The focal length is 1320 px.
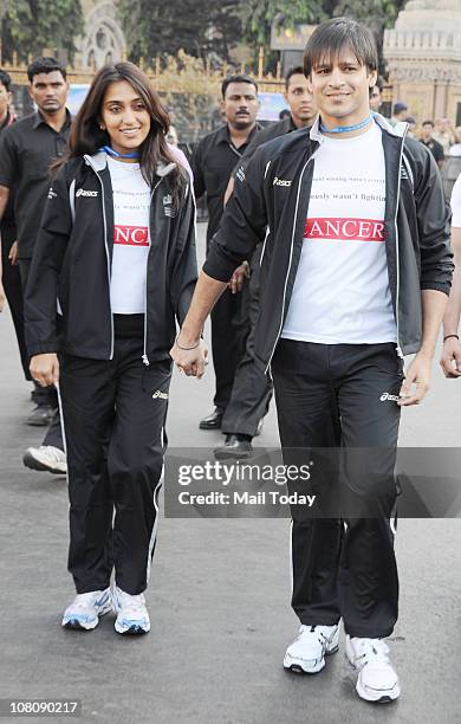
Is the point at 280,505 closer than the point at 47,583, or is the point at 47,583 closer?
the point at 47,583

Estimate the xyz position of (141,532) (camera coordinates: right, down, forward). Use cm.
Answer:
(-32, 61, 473)

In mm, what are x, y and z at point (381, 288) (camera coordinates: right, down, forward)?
(475, -233, 4160)

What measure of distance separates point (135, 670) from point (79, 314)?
125cm

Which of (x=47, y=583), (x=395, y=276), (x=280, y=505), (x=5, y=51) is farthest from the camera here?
(x=5, y=51)

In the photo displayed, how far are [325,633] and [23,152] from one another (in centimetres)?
402

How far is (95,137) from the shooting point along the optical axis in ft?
15.5

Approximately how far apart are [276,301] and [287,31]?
30.5m

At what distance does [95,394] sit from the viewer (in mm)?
4703

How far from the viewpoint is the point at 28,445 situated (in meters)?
7.59

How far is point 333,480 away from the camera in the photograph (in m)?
4.29

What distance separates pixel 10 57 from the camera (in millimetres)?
45031

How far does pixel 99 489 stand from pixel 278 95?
70.1 feet

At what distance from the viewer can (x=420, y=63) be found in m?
34.4

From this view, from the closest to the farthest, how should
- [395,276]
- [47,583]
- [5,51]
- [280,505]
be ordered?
[395,276], [47,583], [280,505], [5,51]

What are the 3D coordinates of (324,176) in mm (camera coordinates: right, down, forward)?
(294, -579, 4133)

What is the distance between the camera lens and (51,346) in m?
4.67

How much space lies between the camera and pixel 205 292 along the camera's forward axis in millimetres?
4375

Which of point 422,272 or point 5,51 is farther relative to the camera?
point 5,51

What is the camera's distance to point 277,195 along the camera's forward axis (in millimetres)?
4191

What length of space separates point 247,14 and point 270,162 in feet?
140

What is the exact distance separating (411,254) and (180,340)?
861mm

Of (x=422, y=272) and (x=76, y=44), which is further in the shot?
(x=76, y=44)
